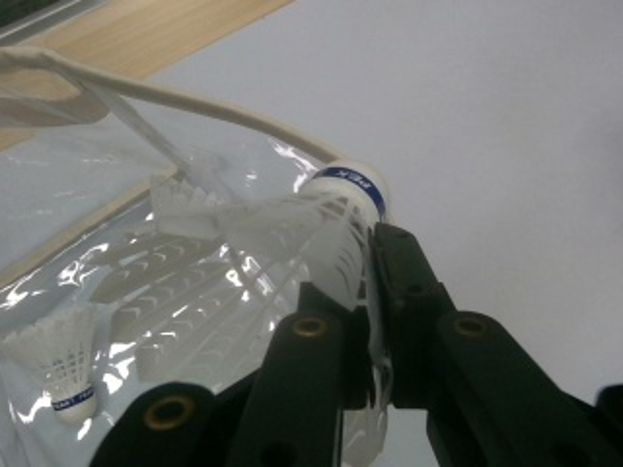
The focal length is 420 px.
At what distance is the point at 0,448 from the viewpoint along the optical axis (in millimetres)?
303

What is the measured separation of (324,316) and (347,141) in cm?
33.7

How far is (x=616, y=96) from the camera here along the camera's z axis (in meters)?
0.456

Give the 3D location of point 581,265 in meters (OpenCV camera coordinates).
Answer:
(0.264, 0.031, 0.402)

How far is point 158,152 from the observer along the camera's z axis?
0.366m

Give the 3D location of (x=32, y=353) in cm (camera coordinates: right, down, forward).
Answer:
(-19.8, 8.5, 30.5)

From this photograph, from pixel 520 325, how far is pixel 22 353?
1.324 ft

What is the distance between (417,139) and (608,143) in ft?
0.715

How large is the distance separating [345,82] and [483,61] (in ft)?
0.517

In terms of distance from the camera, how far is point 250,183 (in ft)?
1.226

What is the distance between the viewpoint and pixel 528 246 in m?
0.399

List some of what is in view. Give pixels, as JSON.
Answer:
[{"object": "white shuttlecock", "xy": [331, 209]}]

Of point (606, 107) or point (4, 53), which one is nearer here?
point (4, 53)

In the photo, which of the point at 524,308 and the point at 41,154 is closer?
the point at 41,154

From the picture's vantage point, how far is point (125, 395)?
0.319 metres

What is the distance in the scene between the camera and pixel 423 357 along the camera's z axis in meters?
0.078

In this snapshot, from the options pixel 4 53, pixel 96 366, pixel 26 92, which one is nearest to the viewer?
pixel 4 53

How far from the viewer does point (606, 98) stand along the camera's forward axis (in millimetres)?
453
